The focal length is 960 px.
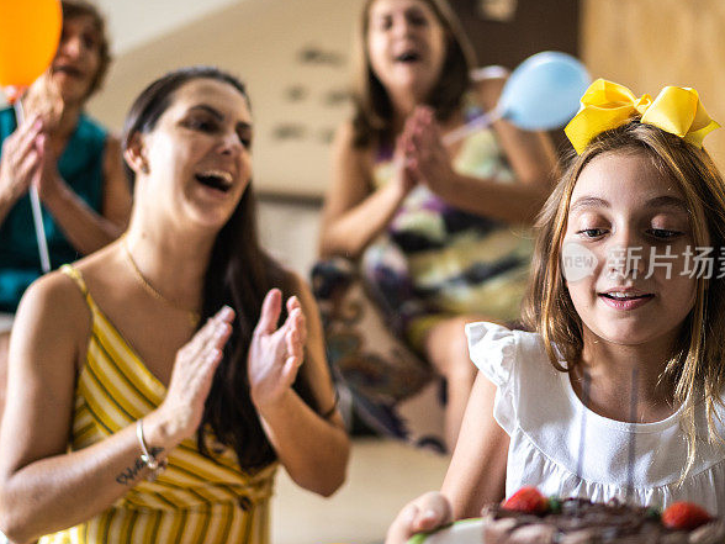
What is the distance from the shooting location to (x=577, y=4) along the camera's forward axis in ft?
11.9

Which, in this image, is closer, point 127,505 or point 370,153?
point 127,505

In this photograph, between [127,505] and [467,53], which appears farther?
[467,53]

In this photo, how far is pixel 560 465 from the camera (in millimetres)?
716

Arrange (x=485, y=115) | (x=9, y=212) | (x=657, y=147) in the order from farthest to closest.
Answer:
(x=485, y=115) → (x=9, y=212) → (x=657, y=147)

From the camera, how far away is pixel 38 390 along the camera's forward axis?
3.08 feet

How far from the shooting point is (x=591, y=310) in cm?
69

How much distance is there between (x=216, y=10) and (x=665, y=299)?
2012 millimetres

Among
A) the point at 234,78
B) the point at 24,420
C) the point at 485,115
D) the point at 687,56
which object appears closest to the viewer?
the point at 24,420

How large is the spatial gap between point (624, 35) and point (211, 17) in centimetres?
180

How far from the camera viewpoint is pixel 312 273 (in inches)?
72.4

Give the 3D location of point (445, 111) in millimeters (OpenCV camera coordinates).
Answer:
(158, -305, 1827)

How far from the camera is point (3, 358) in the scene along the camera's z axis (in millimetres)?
1438

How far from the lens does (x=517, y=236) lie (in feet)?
5.24

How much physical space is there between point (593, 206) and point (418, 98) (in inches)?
48.4

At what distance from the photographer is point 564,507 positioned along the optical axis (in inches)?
22.4

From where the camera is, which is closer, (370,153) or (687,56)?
(370,153)

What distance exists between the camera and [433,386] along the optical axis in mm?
1741

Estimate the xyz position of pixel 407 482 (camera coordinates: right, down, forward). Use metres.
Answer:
(0.11, 0.53, 2.43)

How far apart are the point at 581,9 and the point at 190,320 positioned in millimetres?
2954

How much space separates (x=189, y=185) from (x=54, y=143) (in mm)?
590

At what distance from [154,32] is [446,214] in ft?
3.23

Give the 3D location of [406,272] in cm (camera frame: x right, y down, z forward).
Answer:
(8, 0, 185)
